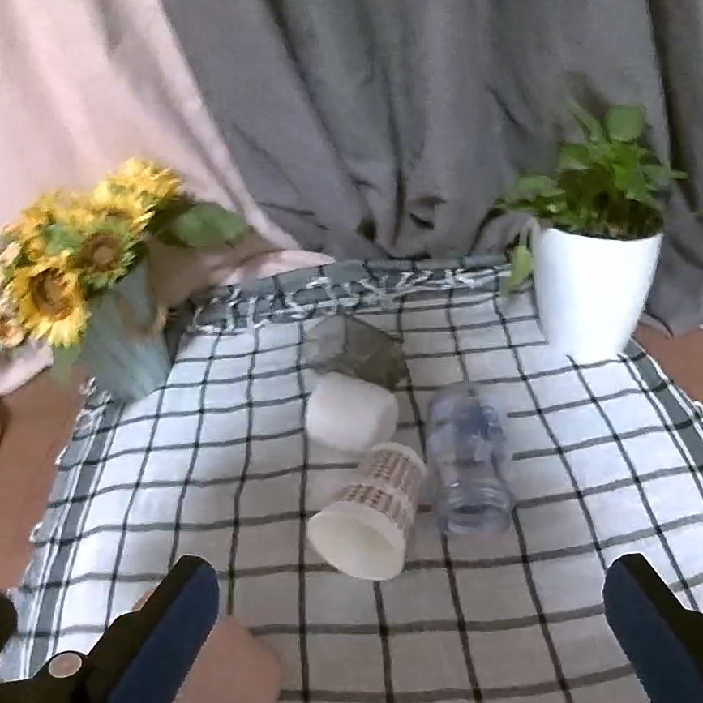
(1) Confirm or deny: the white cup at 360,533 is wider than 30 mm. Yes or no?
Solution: Yes.
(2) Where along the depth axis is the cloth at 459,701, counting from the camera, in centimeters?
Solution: The cloth at 459,701 sits about 29.6 cm away.
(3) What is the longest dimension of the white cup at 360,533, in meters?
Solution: About 0.106 m.
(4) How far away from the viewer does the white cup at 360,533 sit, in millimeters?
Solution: Maybe 340 mm.
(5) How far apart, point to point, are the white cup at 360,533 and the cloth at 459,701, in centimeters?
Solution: Around 13.6 cm.
